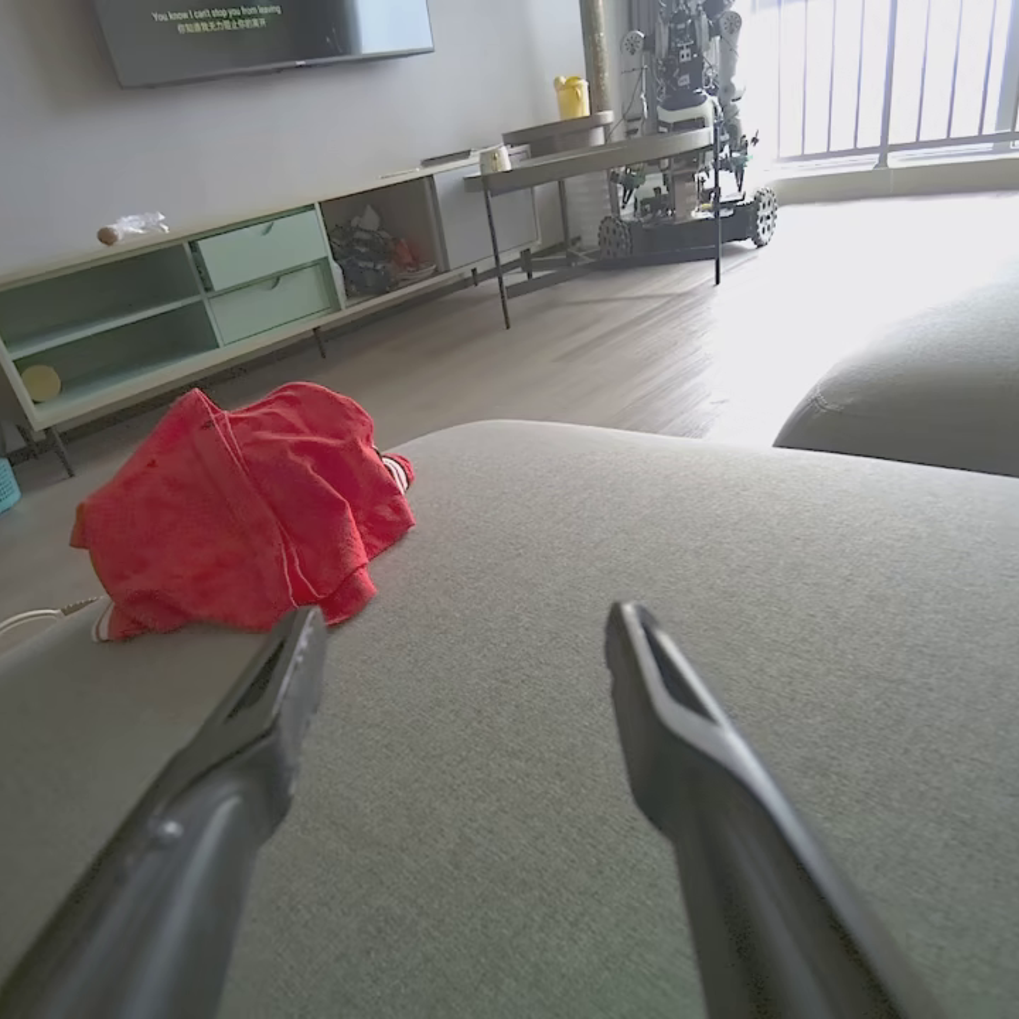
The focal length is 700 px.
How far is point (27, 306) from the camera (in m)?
1.843
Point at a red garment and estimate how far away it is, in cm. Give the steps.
Pixel: (235, 528)
Endpoints: (76, 521), (405, 498)
Size in the image = √((405 - 76)² + (521 - 498)²) = 330 px
Actual size ≈ 16.7 cm
Depth = focal length · actual size / size in the image = 700 · 16.7 / 330 = 35.4 cm
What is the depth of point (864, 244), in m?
2.382
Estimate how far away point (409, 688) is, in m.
0.265
